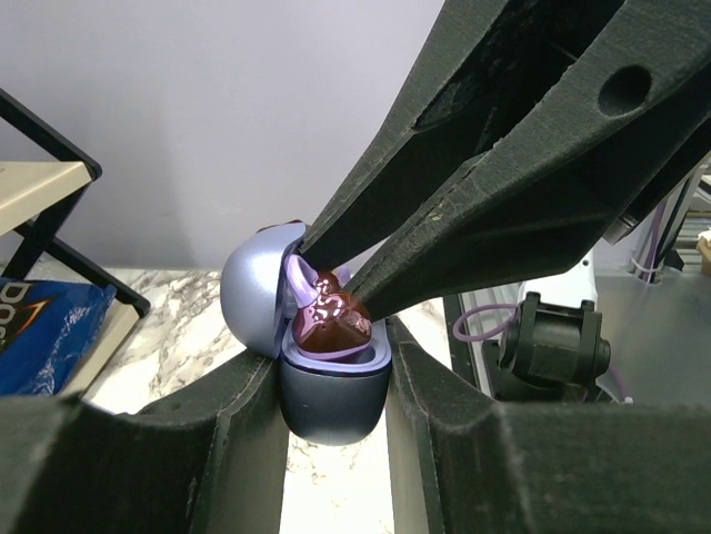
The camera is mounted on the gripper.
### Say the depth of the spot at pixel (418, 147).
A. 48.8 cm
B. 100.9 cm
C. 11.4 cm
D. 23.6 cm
C

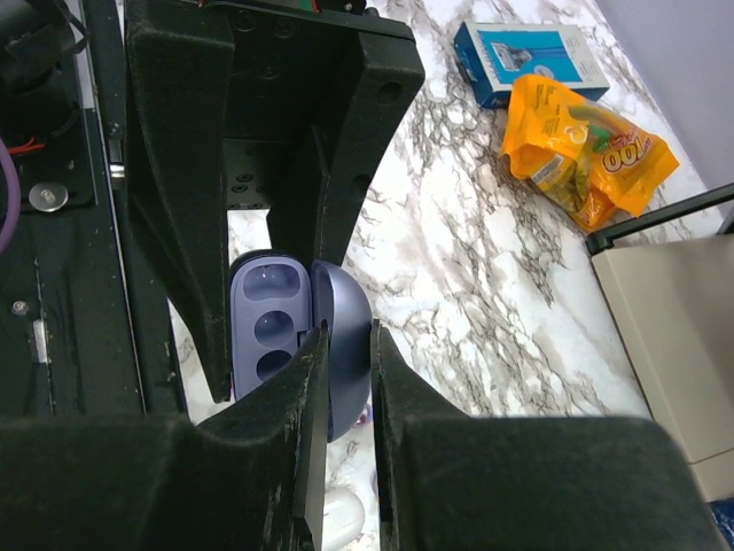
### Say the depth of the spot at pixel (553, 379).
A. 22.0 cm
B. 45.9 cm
B

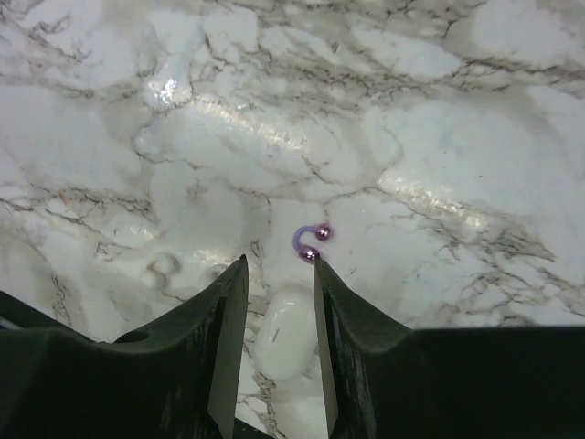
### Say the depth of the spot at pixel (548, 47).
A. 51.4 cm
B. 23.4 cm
B

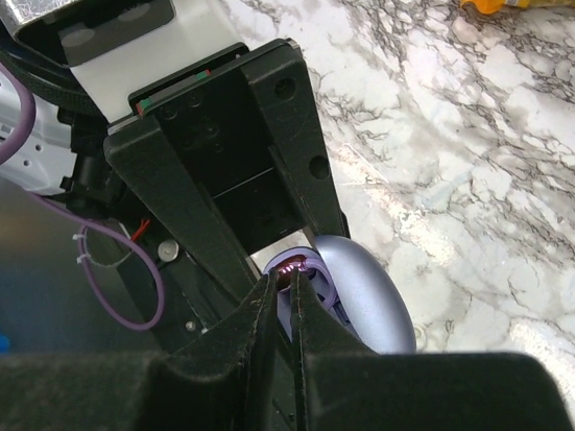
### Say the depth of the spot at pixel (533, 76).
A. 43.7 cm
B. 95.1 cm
A

